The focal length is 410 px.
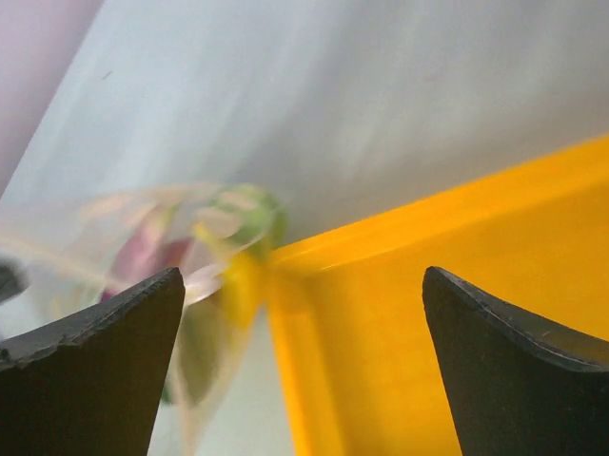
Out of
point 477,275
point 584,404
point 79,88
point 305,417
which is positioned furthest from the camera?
point 79,88

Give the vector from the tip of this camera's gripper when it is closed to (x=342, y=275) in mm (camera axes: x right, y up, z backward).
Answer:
(34, -26, -220)

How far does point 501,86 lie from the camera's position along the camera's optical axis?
365 mm

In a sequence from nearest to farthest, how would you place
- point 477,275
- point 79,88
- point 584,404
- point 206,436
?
point 584,404, point 477,275, point 206,436, point 79,88

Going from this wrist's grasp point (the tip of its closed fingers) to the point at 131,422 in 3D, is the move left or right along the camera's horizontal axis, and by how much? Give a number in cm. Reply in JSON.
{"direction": "left", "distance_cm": 4.4}

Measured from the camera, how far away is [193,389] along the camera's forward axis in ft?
0.976

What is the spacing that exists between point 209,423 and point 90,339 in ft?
1.128

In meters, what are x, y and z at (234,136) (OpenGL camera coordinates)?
(-0.079, 0.103, -0.461)

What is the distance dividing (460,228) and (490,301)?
0.250 m

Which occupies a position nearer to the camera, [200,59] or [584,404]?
[584,404]

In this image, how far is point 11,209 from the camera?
1.876 ft

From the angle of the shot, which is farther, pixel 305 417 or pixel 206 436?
pixel 206 436

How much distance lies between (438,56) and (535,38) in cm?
8.4

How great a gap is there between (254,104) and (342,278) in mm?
227

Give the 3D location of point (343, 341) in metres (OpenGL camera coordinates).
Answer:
(0.033, -0.099, -0.355)

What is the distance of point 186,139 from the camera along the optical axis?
487 mm

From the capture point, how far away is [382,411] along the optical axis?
1.084 feet

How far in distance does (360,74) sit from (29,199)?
0.478 meters

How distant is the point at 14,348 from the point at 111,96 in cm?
56.0

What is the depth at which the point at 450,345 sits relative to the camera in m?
0.121

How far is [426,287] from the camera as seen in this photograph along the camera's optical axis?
5.74 inches

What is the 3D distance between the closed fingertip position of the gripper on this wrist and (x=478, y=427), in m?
0.073

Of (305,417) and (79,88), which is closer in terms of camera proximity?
(305,417)

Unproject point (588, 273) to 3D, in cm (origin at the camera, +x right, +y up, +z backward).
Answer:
(21.2, -3.4, -30.2)

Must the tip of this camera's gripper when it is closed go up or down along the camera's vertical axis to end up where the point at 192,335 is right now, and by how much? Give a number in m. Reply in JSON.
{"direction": "down", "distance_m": 0.060}

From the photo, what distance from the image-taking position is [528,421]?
8.0cm

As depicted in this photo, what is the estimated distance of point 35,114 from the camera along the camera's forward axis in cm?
62.6
